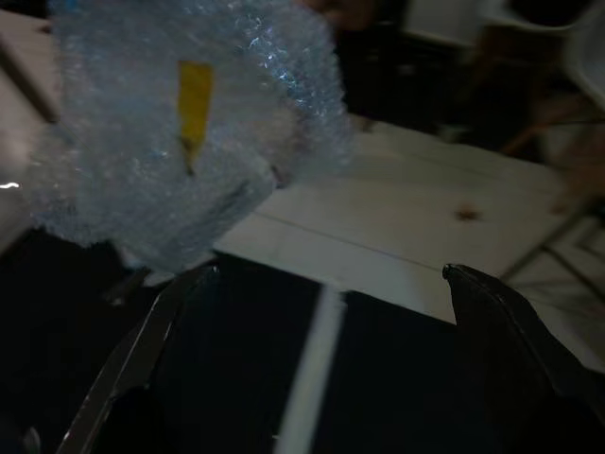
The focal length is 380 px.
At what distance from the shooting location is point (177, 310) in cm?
8.2

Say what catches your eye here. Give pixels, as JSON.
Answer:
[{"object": "bubble wrap", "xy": [181, 132]}]

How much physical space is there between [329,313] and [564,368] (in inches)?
36.41

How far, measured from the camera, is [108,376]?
0.067 meters

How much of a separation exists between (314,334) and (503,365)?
87.2cm

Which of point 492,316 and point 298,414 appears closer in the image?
point 492,316

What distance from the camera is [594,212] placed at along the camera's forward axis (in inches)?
32.01

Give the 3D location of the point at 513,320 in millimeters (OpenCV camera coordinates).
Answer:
(42, 20, 76)

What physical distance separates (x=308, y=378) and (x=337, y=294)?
0.239m

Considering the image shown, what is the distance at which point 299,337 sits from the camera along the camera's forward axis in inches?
35.78

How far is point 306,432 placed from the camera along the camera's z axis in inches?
30.51

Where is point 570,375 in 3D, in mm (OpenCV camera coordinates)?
(46, 27, 64)

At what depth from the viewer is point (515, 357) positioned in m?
0.075

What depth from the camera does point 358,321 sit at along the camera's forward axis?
0.960 meters

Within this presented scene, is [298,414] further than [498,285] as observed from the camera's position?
Yes

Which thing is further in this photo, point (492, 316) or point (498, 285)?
point (498, 285)

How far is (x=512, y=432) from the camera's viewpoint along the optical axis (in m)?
0.076
